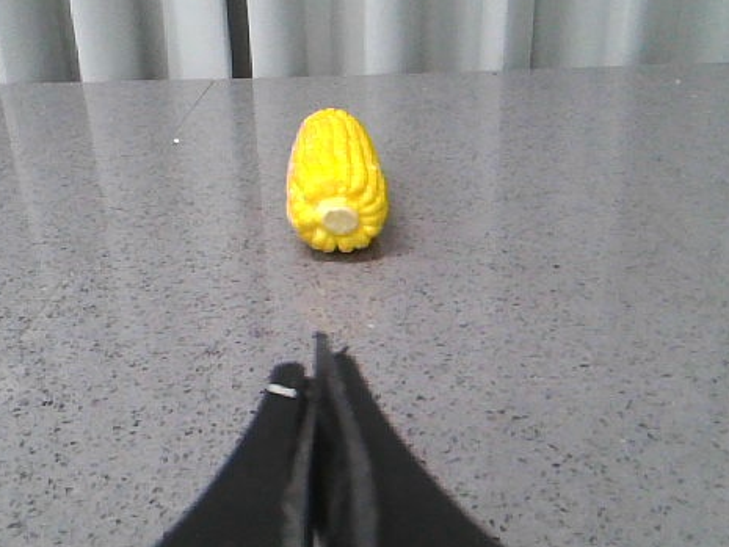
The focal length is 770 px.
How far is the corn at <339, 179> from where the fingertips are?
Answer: Roughly 256 mm.
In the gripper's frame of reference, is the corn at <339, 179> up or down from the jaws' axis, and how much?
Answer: Down by 46 mm.
